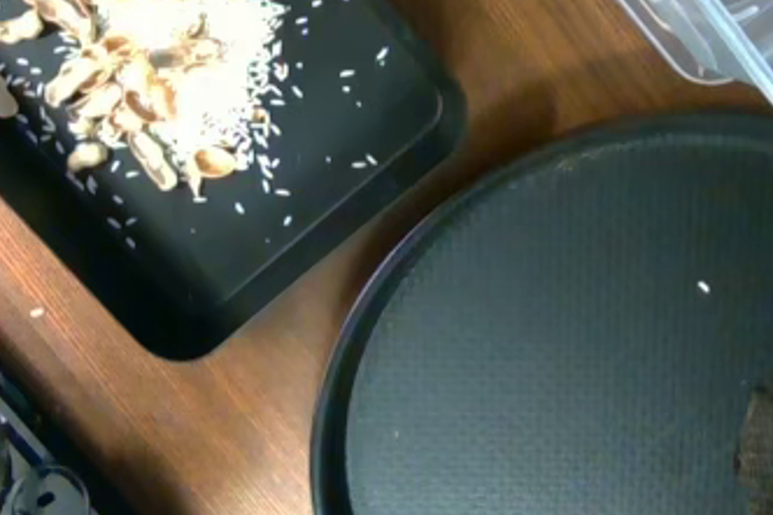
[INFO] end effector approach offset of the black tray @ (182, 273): 24.6 cm.
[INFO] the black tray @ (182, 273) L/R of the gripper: Left.
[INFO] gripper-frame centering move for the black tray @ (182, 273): Left by 9.8 cm, then down by 14.5 cm.
